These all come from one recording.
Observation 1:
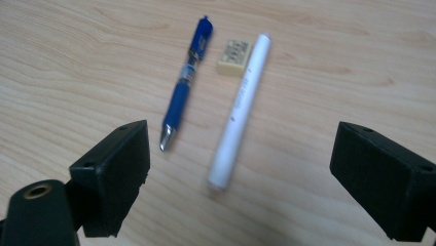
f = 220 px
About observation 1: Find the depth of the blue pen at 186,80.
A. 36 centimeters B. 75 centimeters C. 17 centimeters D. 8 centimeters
C
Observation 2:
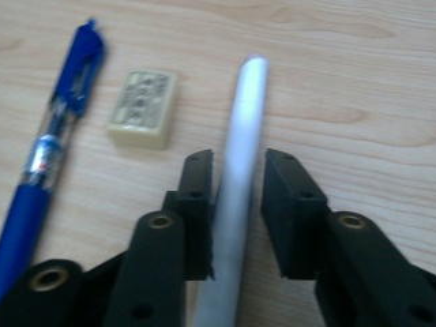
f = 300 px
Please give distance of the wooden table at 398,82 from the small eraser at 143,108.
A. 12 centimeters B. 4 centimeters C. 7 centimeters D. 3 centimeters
A
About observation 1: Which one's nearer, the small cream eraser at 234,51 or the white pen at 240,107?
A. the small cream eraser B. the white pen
B
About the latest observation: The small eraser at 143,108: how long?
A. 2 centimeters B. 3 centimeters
B
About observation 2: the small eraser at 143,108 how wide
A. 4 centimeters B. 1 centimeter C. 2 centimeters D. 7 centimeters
C
